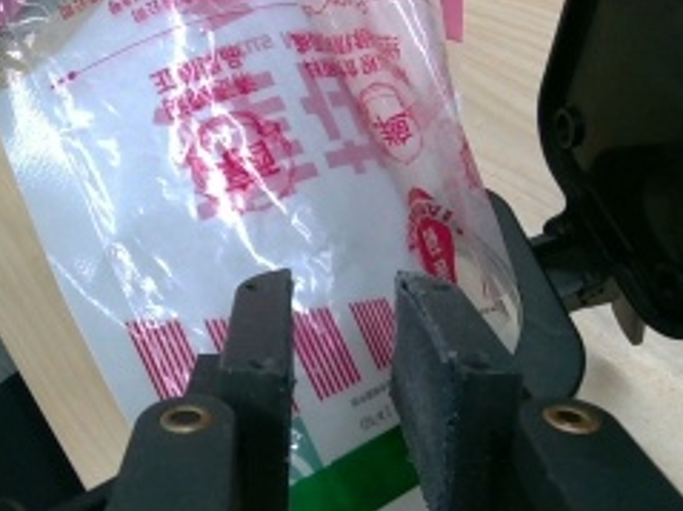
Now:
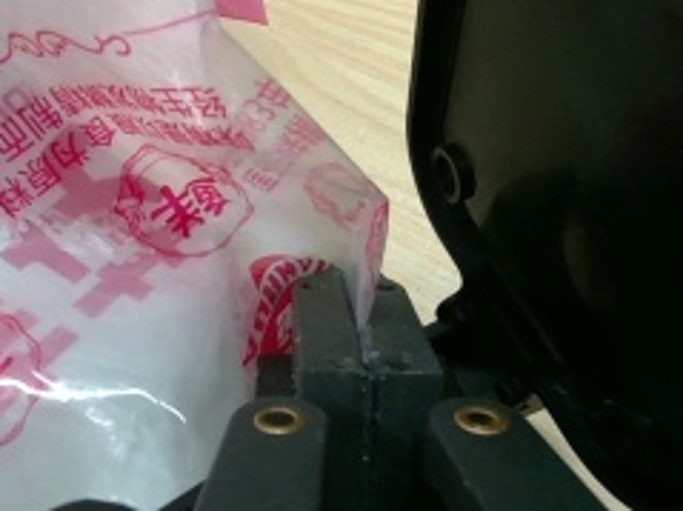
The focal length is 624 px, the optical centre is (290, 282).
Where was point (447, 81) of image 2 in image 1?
[573, 62]
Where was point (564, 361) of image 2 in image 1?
[633, 251]
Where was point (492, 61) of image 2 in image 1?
[608, 47]
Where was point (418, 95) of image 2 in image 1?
[551, 71]
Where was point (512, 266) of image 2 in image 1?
[604, 191]
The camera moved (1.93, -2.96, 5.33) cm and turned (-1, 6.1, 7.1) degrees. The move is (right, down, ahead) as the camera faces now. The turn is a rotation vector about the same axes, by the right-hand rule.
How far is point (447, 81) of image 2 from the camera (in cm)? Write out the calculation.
Same point in image 1: (573, 62)
Lens distortion: small
Corrected for the turn = (573, 62) rotated by (1, -6.1, -7.1) degrees = (470, 30)
Parallax in y = 30 − 81 = -51 px
Pixels from centre = 30 − 282 = -252 px
Depth = (focal length × move down − pixels from centre × move ahead) ÷ parallax = (624 × (-2.96) − (-252) × 5.33) ÷ (-51) = (-1847.04 − (-1343.16)) ÷ (-51) = -503.88 ÷ (-51) = 9.9 cm
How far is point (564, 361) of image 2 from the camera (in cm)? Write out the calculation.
Same point in image 1: (633, 251)
Lens distortion: small
Corrected for the turn = (633, 251) rotated by (1, -6.1, -7.1) degrees = (545, 206)
Parallax in y = 206 − 361 = -155 px
Pixels from centre = 206 − 282 = -76 px
Depth = (focal length × move down − pixels from centre × move ahead) ÷ parallax = (624 × (-2.96) − (-76) × 5.33) ÷ (-155) = (-1847.04 − (-405.08)) ÷ (-155) = -1441.96 ÷ (-155) = 9.3 cm
